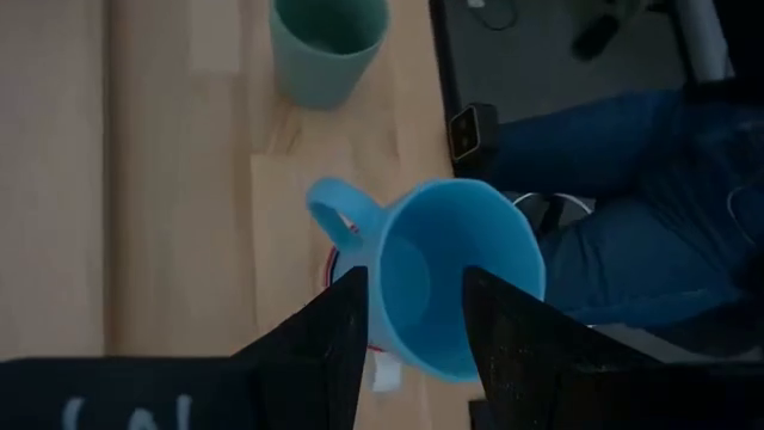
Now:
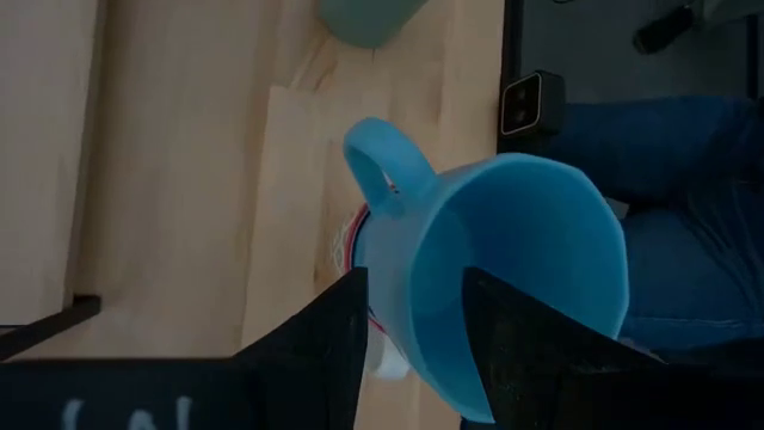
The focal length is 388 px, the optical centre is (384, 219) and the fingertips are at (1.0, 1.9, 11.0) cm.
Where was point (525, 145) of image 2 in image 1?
[475, 164]
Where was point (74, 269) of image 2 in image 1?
[109, 334]
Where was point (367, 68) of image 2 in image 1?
[328, 127]
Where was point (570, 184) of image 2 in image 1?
[484, 196]
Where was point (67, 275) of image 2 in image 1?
[104, 340]
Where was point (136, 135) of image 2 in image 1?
[144, 214]
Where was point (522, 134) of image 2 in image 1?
[470, 156]
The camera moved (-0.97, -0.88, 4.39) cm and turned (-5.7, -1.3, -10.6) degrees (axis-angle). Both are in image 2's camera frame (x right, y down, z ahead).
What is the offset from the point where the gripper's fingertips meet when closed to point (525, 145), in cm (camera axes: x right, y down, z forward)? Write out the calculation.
Same point in image 1: (475, 164)
Lens distortion: small
With the camera's turn undone = (475, 164) rotated by (5.7, 1.3, 10.6) degrees = (498, 143)
Shift in x = 498 − 525 = -27 px
Pixels from centre = 498 − 384 = 114 px
Depth = (focal length × move right − pixels from centre × move ahead) ÷ shift = (388 × (-0.97) − 114 × 4.39) ÷ (-27) = (-376.36 − 500.46) ÷ (-27) = -876.82 ÷ (-27) = 32.5 cm
Right of the camera = (x − centre x) × depth ÷ focal length = (525 − 384) × 32.5 ÷ 388 = 11.8 cm
Down from the camera = (y − centre y) × depth ÷ focal length = (145 − 219) × 32.5 ÷ 388 = -6.2 cm
From the fingertips = (right, down, depth) − fingertips = (11.8, -6.2, 32.5) − (1.0, 1.9, 11.0) = (10.8, -8.1, 21.5) cm
Between the fingers? no
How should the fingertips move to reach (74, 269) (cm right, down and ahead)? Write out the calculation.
Same point in image 1: (109, 334)
Lens distortion: small
With the camera's turn undone = (109, 334) rotated by (5.7, 1.3, 10.6) degrees = (114, 242)
Shift in x = 114 − 74 = 40 px
Pixels from centre = 114 − 384 = -270 px
Depth = (focal length × move right − pixels from centre × move ahead) ÷ shift = (388 × (-0.97) − (-270) × 4.39) ÷ 40 = (-376.36 − (-1185.3)) ÷ 40 = 808.94 ÷ 40 = 20.2 cm
Right of the camera ≈ -16.3 cm
Down from the camera ≈ 2.7 cm
From the fingertips = (right, down, depth) − fingertips = (-16.3, 2.7, 20.2) − (1.0, 1.9, 11.0) = (-17.3, 0.8, 9.2) cm
Between the fingers? no
